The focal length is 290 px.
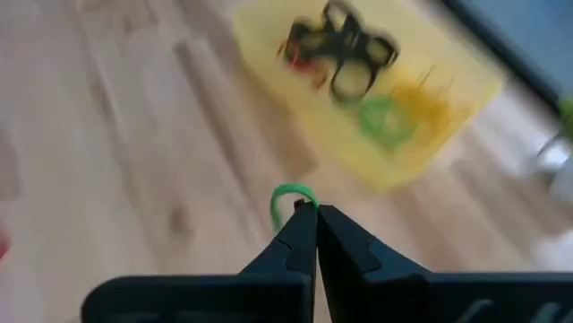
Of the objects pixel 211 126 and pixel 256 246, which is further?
pixel 211 126

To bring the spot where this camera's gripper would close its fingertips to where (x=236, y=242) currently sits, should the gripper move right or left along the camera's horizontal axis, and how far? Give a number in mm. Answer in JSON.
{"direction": "left", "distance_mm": 62}

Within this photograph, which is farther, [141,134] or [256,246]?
[141,134]

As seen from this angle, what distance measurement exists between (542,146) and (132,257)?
18.46 inches

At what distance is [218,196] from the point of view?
0.937 ft

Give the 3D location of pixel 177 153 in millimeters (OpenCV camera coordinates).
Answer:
(-119, -9, 301)

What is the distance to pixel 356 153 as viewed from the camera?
0.322 meters

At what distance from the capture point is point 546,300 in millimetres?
36

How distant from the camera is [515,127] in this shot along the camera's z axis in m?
0.362

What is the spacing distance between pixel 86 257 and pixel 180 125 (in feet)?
0.494

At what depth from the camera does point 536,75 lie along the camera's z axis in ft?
1.283

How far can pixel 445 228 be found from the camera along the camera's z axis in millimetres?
295

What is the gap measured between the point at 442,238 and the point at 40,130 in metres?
0.425

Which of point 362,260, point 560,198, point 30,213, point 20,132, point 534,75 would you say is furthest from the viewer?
point 534,75

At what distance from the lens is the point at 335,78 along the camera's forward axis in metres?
0.364

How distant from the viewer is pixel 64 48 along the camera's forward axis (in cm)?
34.4

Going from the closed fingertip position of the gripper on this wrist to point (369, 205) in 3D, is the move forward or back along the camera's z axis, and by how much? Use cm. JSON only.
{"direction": "forward", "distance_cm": 18.9}

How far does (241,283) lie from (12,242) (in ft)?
1.060

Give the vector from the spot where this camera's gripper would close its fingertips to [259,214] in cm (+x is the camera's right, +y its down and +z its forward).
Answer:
(-4.3, 3.2, 17.3)

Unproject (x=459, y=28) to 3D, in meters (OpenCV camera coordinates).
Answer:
(0.251, -0.202, 0.433)

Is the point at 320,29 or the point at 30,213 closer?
the point at 30,213

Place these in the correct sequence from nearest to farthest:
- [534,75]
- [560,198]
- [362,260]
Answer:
1. [362,260]
2. [560,198]
3. [534,75]

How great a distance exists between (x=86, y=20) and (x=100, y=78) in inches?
4.01

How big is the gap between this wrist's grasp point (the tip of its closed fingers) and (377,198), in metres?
0.208

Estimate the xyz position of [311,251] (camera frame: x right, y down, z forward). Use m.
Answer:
(0.004, 0.021, 0.068)

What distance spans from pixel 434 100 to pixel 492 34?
0.168 meters

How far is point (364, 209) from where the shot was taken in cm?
29.5
